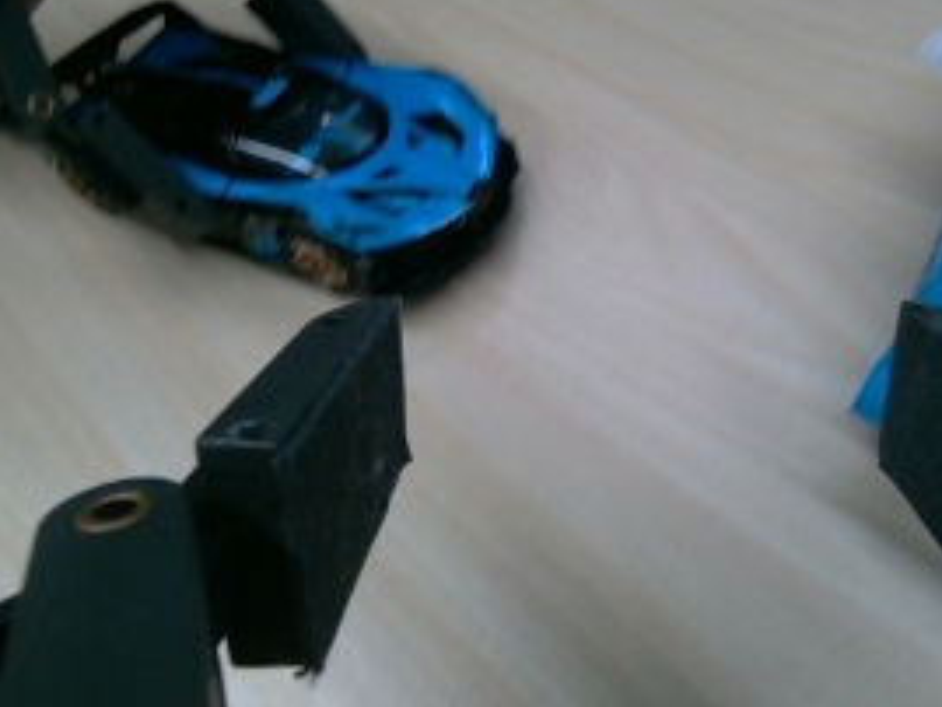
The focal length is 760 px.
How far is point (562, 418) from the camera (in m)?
0.18
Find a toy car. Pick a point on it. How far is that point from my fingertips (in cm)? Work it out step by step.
Where the fingertips would meet: pixel (630, 334), depth ~ 11.2 cm
Toy car: pixel (344, 155), depth ~ 20.1 cm
Forward = object depth - fingertip depth = 20.1 - 11.2 = 8.9 cm
Right of the fingertips ~ -6.8 cm
Down from the fingertips ~ -4.2 cm
Straight-line distance = sqrt(forward**2 + right**2 + down**2) = sqrt(8.9**2 + (-6.8)**2 + (-4.2)**2) = 12.0 cm
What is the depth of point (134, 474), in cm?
17.5
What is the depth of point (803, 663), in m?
0.14
